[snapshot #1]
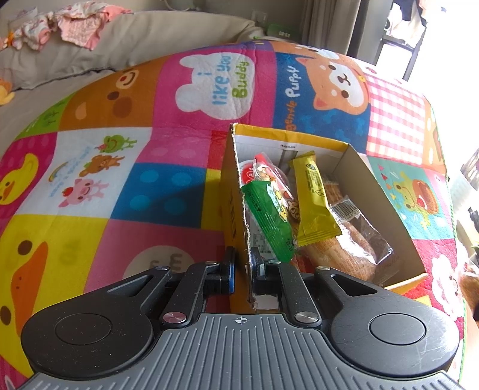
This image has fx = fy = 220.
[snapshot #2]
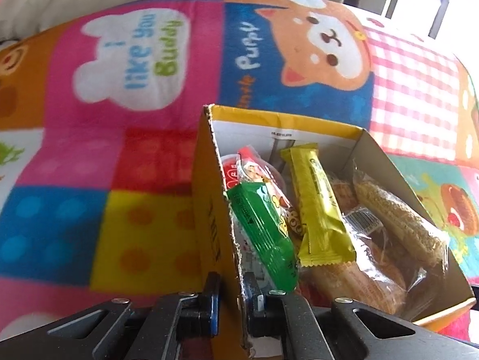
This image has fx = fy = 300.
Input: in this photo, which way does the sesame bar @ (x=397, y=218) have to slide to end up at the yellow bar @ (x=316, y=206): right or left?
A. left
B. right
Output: A. left
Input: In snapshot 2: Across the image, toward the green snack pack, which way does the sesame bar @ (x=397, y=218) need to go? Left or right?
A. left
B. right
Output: A. left
